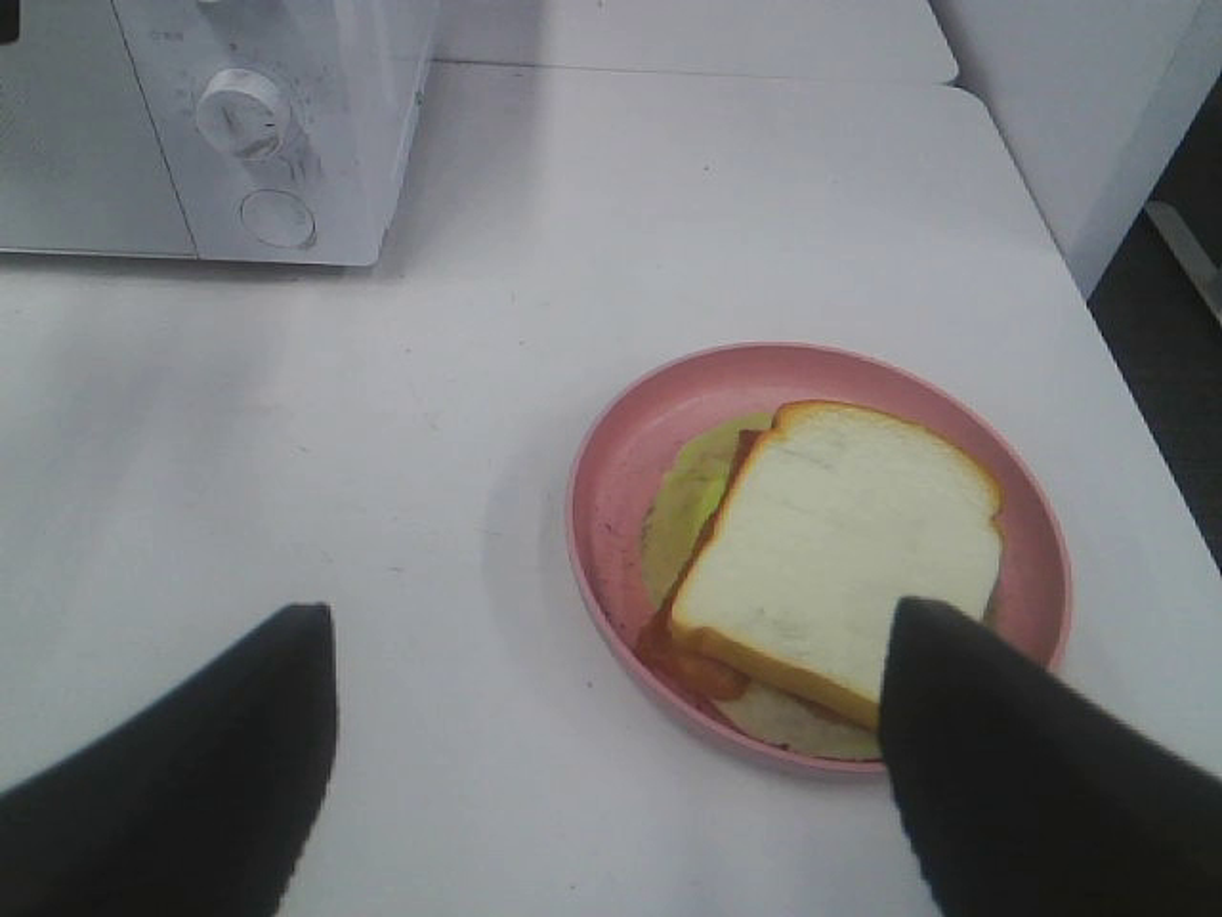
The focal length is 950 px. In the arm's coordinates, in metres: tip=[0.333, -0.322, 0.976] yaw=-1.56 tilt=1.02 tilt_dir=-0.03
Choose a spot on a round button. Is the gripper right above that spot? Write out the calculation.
Round button: at (277, 218)
Going straight down, the gripper lands: below the picture
Gap right in the picture ≈ -0.147 m
Gap up in the picture ≈ 0.330 m
Picture right, in the arm's axes = (cos(yaw), sin(yaw)) = (cos(-1.56), sin(-1.56)) = (0.011, -1.000)
Picture up, in the arm's axes = (-sin(yaw), cos(yaw)) = (1.000, 0.011)
Move = gap right × picture right + gap up × picture up = -0.147 × (0.011, -1.000) + 0.330 × (1.000, 0.011) = (0.328, 0.151) m
Goal = tip + move = (0.333, -0.322) + (0.328, 0.151) = (0.661, -0.171) m
Length of the move = √(0.328² + 0.151²) = 0.361 m
Lined up (within 0.02 m)? 0.361 ≥ 0.02, so no
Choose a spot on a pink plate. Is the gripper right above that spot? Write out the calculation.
Pink plate: at (711, 386)
Going straight down, the gripper lands: below the picture
Gap right in the picture ≈ 0.071 m
Gap up in the picture ≈ 0.244 m
Picture right, in the arm's axes = (cos(yaw), sin(yaw)) = (cos(-1.56), sin(-1.56)) = (0.011, -1.000)
Picture up, in the arm's axes = (-sin(yaw), cos(yaw)) = (1.000, 0.011)
Move = gap right × picture right + gap up × picture up = 0.071 × (0.011, -1.000) + 0.244 × (1.000, 0.011) = (0.245, -0.068) m
Goal = tip + move = (0.333, -0.322) + (0.245, -0.068) = (0.578, -0.390) m
Length of the move = √(0.245² + (-0.068)²) = 0.254 m
Lined up (within 0.02 m)? 0.254 ≥ 0.02, so no
